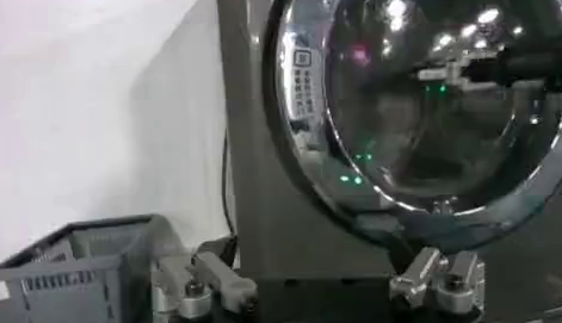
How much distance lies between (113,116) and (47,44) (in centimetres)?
24.4

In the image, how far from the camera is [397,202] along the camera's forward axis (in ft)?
1.85

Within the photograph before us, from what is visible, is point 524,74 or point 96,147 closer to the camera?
point 524,74

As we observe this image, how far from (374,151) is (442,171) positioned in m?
0.12

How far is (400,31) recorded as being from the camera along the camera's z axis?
59.7 cm

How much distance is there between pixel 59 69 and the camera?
103.6cm

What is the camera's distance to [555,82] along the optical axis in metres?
0.41

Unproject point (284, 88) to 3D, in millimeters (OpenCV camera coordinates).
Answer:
(5, -100, 539)

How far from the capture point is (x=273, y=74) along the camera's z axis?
0.55 metres

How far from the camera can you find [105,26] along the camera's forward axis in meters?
1.04

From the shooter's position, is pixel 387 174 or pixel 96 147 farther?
pixel 96 147

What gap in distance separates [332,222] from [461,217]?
0.19 meters

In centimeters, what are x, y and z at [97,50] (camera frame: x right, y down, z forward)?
(-48.0, -29.1, 104.0)

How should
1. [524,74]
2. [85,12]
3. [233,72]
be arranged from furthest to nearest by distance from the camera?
[85,12] > [233,72] > [524,74]

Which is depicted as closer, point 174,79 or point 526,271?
point 526,271

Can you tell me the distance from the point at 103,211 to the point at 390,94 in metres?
0.84

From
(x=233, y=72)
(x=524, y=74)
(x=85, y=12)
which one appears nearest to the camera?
(x=524, y=74)

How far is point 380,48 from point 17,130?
37.36 inches

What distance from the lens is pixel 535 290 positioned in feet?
2.10

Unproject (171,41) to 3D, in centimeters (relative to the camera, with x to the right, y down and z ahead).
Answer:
(-29.3, -32.3, 105.8)

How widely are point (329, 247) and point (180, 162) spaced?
627mm

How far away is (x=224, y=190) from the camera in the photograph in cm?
110.8

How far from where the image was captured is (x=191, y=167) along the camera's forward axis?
1.10 m
